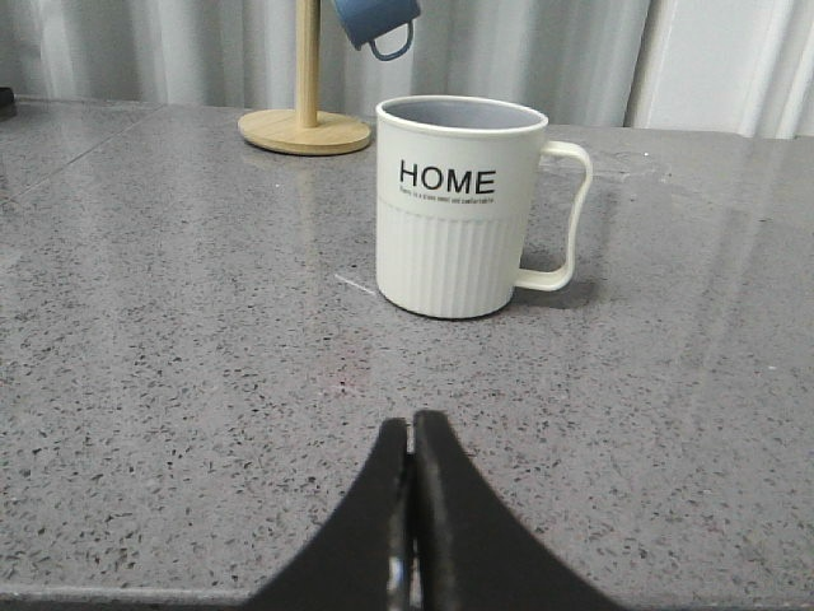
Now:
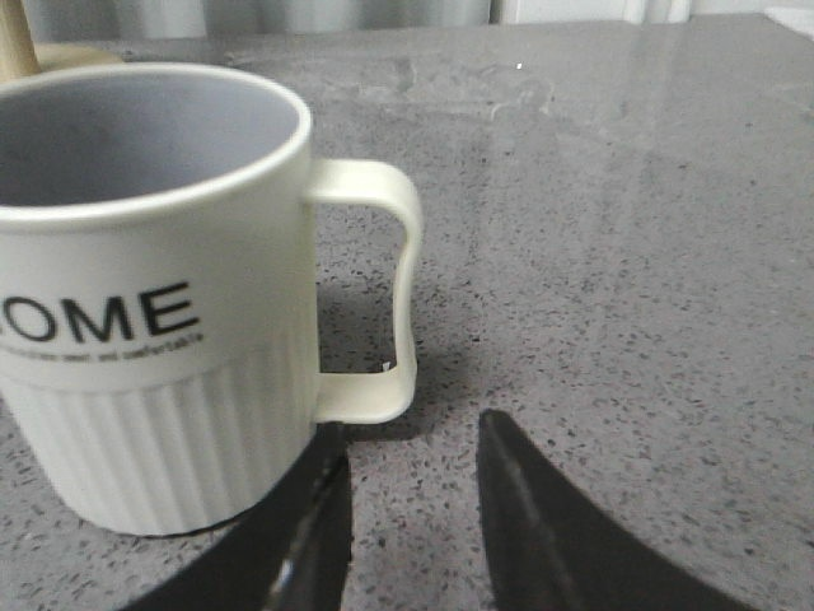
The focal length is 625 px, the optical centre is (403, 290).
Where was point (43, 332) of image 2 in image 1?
[435, 184]
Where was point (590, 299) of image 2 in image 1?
[681, 273]
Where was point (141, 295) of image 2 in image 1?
[478, 173]
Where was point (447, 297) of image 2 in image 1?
[586, 260]
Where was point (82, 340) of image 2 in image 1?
[449, 190]
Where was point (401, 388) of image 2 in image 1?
[563, 275]
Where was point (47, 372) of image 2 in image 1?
[427, 206]
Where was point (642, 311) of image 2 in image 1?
[715, 282]
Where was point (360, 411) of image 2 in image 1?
[538, 283]
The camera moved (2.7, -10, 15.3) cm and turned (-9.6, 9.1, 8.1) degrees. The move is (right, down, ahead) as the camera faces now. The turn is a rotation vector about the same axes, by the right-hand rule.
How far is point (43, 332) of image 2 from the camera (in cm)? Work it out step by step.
Match in image 1: (435, 184)
Lens distortion: small
Without the rotation = (435, 184) rotated by (9.6, -9.1, -8.1) degrees = (311, 75)
Shift in x = 311 - 43 = 268 px
Pixels from centre = 311 - 403 = -92 px
Depth = (focal length * move right - pixels from centre * move ahead) / shift = (625 * 2.7 - (-92) * 15.3) / 268 = (1687.5 - (-1407.6)) / 268 = 3095.1 / 268 = 11.5 cm
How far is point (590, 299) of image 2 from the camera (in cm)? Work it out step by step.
Match in image 1: (681, 273)
Lens distortion: small
Without the rotation = (681, 273) rotated by (9.6, -9.1, -8.1) degrees = (562, 139)
Shift in y = 139 - 299 = -160 px
Pixels from centre = 139 - 290 = -151 px
Depth = (focal length * move down - pixels from centre * move ahead) / shift = (625 * (-10) - (-151) * 15.3) / (-160) = (-6250 - (-2310.3)) / (-160) = -3939.7 / (-160) = 24.6 cm
